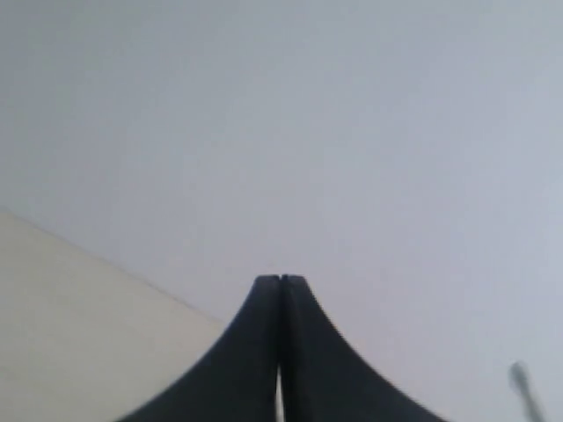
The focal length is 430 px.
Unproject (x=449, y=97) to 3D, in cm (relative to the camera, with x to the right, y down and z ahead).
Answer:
(25.6, -14.3, 66.0)

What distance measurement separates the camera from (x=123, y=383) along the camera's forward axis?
1.534 ft

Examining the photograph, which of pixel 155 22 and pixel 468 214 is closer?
pixel 155 22

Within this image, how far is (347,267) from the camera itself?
71.4 cm

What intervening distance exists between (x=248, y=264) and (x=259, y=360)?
630 mm

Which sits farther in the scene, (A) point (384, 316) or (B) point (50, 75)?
(A) point (384, 316)

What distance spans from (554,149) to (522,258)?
18.8 centimetres

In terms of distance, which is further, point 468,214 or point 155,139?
point 468,214

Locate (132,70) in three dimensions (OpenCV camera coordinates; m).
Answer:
(-0.210, -0.172, 0.621)

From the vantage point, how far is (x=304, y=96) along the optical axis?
64.6cm

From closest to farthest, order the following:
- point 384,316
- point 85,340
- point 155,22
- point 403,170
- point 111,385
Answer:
1. point 111,385
2. point 85,340
3. point 155,22
4. point 403,170
5. point 384,316

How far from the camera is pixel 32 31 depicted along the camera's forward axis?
0.600m

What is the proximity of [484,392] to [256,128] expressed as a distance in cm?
62.5

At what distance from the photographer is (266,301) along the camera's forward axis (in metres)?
0.099

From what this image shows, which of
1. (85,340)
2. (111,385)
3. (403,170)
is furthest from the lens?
(403,170)

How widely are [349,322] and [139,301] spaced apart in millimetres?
343

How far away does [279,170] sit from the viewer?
2.195 ft

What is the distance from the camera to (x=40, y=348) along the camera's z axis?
1.464 feet

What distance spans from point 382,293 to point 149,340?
37.8cm

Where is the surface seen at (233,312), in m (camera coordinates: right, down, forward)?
(-0.076, 0.199, 0.713)

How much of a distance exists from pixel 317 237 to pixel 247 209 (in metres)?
0.122

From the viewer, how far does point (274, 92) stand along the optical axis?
2.105 ft

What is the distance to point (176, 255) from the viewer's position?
685 millimetres
